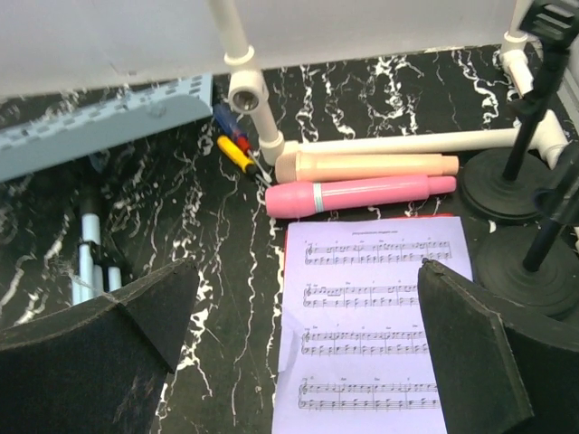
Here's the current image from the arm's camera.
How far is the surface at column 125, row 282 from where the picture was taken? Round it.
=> I'd estimate 0.50 meters.
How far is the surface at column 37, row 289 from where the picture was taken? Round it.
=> I'd estimate 0.52 meters.
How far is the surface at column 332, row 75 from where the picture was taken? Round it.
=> I'd estimate 0.67 meters.
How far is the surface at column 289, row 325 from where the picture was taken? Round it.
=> I'd estimate 0.42 meters.
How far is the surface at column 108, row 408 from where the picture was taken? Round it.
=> I'd estimate 0.09 meters.
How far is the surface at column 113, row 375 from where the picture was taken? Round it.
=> I'd estimate 0.09 meters.
